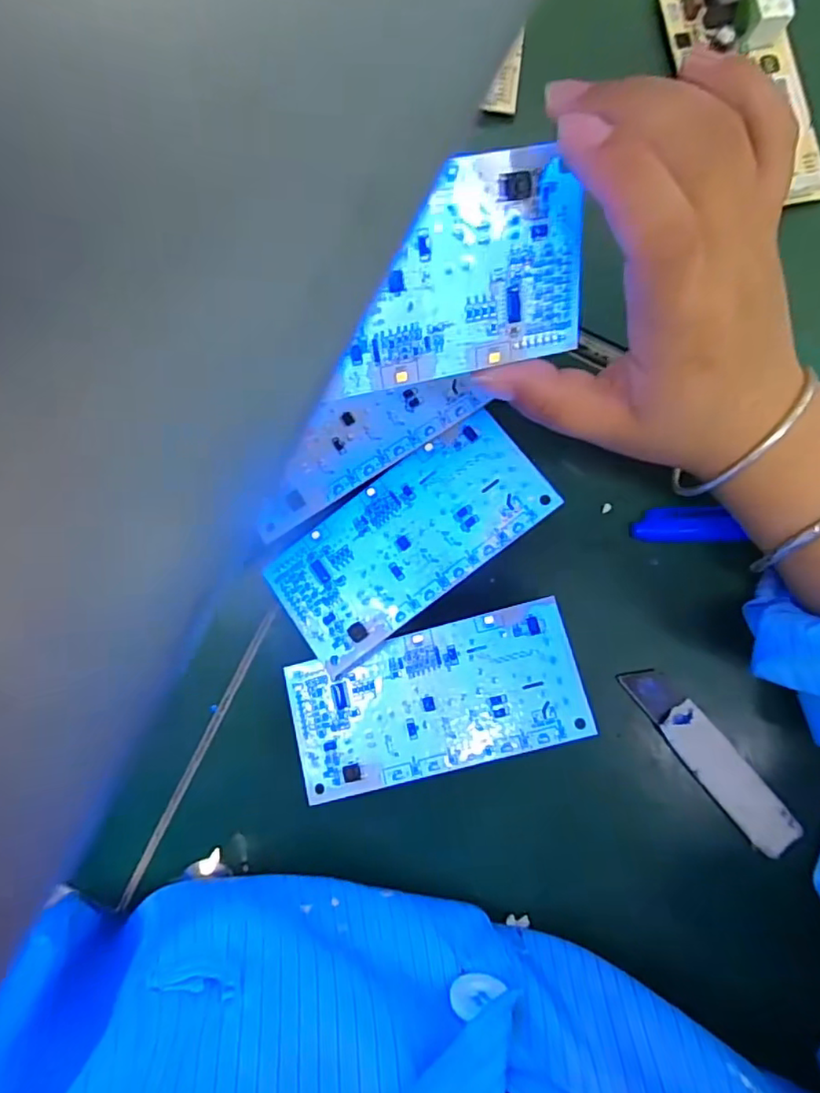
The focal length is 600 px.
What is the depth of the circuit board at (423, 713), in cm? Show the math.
Edge pixels: (296, 739), (578, 667)
Actual size across the line of sight ≈ 11.6 cm
Size in pixels = √((578 - 296)² + (739 - 667)²) = 291 px
Depth = focal length · actual size / size in pixels = 600 · 11.6 / 291 = 23.9 cm
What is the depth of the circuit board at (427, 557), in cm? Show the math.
Edge pixels: (295, 627), (521, 451)
Actual size across the line of sight ≈ 11.4 cm
Size in pixels = √((521 - 295)² + (627 - 451)²) = 286 px
Depth = focal length · actual size / size in pixels = 600 · 11.4 / 286 = 23.9 cm
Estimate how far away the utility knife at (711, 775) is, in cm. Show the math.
Edge pixels: (637, 672), (788, 850)
Actual size across the line of sight ≈ 9.9 cm
Size in pixels = √((788 - 637)² + (850 - 672)²) = 233 px
Depth = focal length · actual size / size in pixels = 600 · 9.9 / 233 = 25.5 cm
